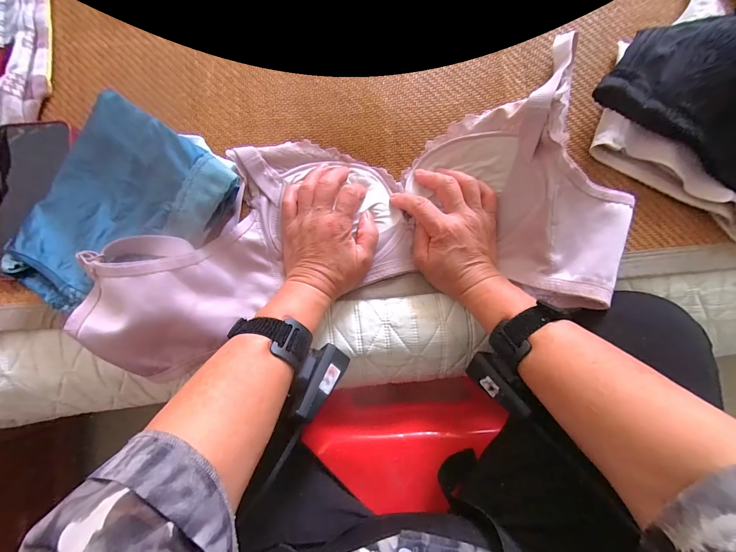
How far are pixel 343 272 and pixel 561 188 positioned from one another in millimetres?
215

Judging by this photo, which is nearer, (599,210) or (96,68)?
(599,210)

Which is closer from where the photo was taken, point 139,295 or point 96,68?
point 139,295

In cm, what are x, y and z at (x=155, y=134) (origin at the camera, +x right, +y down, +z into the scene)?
(-18.6, -12.4, 28.4)

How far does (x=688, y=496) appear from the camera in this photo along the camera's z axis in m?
0.164

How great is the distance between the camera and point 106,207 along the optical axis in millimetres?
298

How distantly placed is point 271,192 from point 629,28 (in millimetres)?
409

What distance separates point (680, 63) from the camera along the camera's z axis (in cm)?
29.5

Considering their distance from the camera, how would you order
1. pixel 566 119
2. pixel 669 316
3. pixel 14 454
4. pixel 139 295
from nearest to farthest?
pixel 139 295 < pixel 669 316 < pixel 566 119 < pixel 14 454

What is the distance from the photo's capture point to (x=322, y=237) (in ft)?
1.016

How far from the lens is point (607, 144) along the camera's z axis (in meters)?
0.314

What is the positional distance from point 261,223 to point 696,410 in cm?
35.7

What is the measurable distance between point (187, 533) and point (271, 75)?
0.385 m

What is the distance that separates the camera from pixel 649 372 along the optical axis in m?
0.210

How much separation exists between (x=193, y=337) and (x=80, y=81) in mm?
311

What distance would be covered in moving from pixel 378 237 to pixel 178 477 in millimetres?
245

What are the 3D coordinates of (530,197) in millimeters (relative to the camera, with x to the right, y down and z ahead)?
(157, -75, 313)

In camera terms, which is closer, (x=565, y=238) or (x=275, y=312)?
(x=275, y=312)

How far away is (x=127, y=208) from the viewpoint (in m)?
0.298

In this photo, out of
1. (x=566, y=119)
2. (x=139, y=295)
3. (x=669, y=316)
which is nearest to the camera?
(x=139, y=295)

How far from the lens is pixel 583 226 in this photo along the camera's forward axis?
313mm

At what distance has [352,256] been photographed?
12.39 inches

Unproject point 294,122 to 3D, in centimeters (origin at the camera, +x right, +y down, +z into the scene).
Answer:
(-7.8, -16.3, 34.4)
